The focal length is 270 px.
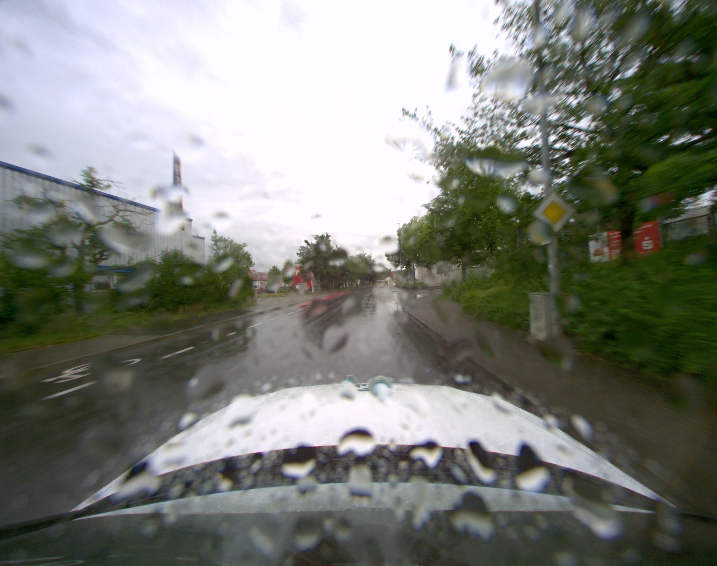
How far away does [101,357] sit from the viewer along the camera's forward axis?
19.8 ft

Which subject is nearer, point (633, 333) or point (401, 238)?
point (633, 333)

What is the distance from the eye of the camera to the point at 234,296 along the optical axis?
55.0 feet

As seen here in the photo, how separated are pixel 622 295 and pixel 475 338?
2.71m

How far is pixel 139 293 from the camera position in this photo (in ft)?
37.7

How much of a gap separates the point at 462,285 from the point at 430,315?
3.55m

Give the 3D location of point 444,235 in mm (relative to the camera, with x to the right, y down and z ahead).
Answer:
(4859, -2726, 16089)

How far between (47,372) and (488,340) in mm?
8783

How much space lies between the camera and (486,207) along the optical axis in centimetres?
696

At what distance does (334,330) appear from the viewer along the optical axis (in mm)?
8627

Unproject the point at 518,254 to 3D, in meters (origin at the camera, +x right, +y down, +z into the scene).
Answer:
(4.47, -0.78, 7.75)

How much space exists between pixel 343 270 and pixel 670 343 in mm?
43399

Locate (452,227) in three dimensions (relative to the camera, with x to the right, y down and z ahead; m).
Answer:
(5.55, -3.32, 16.81)

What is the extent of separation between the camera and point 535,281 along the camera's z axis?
6.90 m

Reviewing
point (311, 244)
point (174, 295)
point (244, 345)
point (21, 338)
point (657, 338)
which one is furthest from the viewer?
point (311, 244)

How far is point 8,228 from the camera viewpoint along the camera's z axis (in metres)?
9.35

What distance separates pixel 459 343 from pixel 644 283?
316 centimetres

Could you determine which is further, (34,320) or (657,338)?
(34,320)

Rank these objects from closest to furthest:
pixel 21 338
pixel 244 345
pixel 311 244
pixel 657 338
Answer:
pixel 657 338 → pixel 21 338 → pixel 244 345 → pixel 311 244

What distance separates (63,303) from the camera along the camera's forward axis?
756 cm

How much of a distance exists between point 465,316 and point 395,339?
13.5 feet

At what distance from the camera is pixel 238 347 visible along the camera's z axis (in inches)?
633
